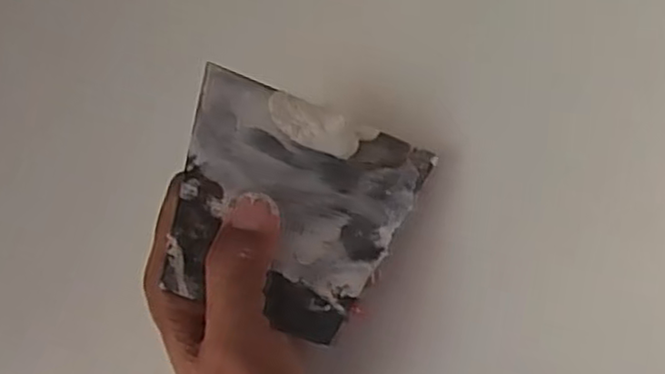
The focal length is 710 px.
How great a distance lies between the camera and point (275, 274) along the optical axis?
30.4 cm

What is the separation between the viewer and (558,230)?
342mm

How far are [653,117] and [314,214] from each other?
159 millimetres

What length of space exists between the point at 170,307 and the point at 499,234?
0.516 feet

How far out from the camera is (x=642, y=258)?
1.118 feet

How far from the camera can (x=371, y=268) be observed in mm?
319

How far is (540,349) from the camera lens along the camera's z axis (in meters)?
0.358

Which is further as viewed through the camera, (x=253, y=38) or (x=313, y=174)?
(x=253, y=38)

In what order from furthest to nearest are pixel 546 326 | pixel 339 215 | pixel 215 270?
pixel 546 326 → pixel 339 215 → pixel 215 270

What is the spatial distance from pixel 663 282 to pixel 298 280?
17.7cm

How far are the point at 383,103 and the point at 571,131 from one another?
0.290 feet

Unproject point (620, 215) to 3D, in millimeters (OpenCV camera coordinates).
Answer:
(137, 14, 337)

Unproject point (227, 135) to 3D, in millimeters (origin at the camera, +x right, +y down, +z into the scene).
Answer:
(-46, -23, 313)

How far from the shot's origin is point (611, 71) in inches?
12.48

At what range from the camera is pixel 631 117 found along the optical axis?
0.321m

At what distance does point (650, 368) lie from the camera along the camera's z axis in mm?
350

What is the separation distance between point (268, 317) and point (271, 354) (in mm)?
17

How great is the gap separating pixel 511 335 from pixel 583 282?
0.044m

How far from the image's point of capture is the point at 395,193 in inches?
12.64

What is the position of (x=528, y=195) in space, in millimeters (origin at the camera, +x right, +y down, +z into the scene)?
(93, 4, 338)

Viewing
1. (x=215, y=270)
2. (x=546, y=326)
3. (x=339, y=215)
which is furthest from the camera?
(x=546, y=326)

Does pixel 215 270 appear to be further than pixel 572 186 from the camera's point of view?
No

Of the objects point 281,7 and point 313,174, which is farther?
point 281,7
